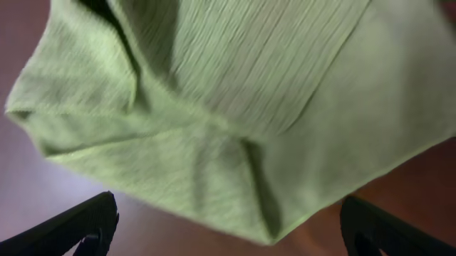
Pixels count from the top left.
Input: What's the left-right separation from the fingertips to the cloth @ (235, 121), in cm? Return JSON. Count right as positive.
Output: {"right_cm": 0.7}
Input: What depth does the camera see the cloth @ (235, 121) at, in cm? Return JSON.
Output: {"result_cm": 17.6}
